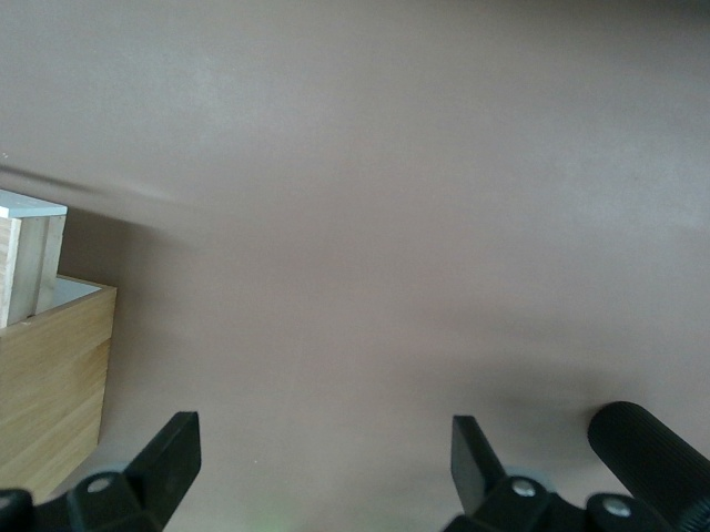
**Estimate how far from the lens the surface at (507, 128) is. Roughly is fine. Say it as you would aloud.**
Five hundred thirty-eight millimetres.

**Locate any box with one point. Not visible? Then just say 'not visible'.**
(49, 389)

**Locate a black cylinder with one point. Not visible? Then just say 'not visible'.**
(656, 454)

